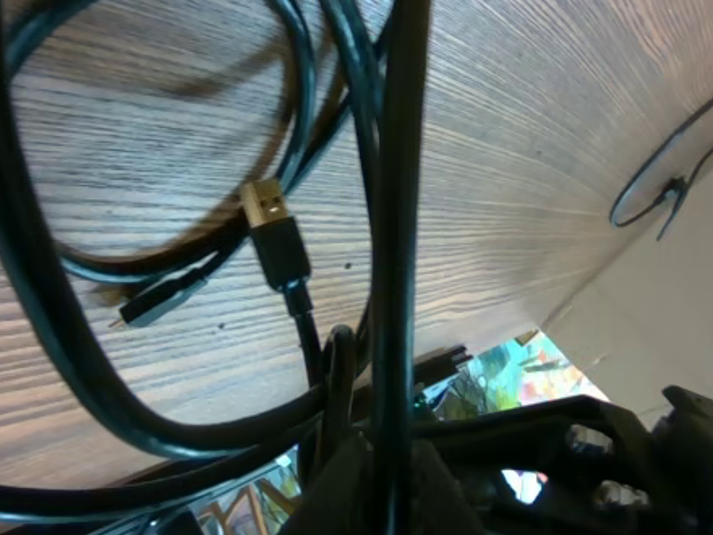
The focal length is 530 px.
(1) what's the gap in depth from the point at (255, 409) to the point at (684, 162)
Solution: 24 centimeters
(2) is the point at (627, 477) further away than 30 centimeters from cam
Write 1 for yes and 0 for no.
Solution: 0
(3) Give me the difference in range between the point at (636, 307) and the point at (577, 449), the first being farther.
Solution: 71 centimeters
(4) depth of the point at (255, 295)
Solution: 24 centimeters
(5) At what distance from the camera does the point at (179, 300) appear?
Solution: 20 centimeters
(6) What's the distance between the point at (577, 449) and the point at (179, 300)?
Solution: 15 centimeters
